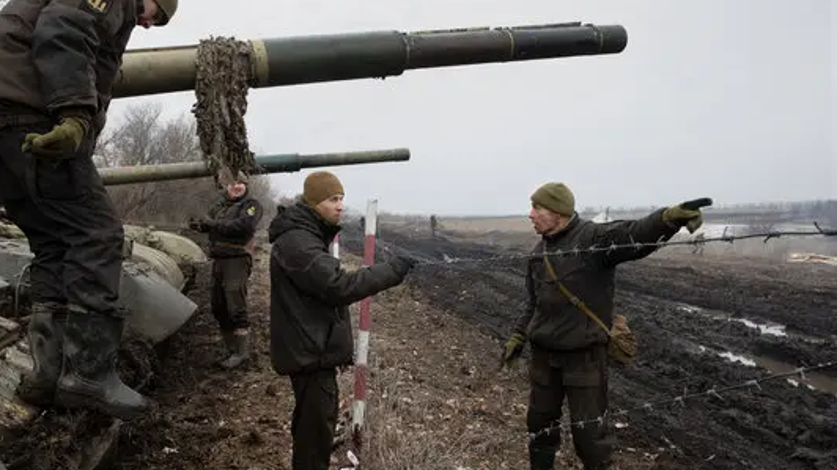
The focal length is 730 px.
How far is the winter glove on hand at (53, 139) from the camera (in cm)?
241.8
